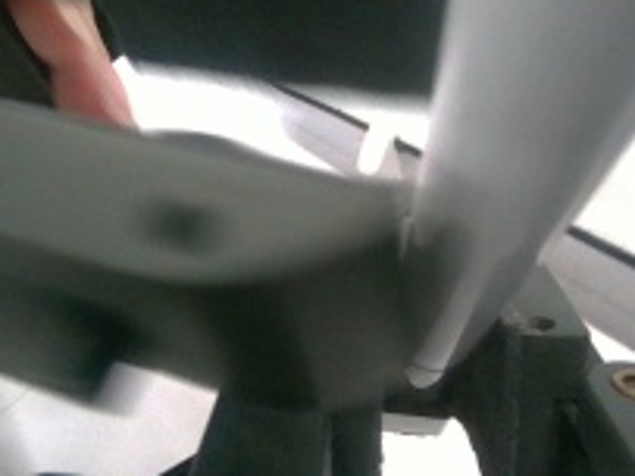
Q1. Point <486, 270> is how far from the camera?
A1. approx. 6.1 centimetres

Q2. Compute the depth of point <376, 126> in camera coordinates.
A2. approx. 24.3 centimetres

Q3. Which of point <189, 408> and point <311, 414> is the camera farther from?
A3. point <189, 408>

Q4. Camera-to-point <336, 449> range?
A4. approx. 7.8 centimetres

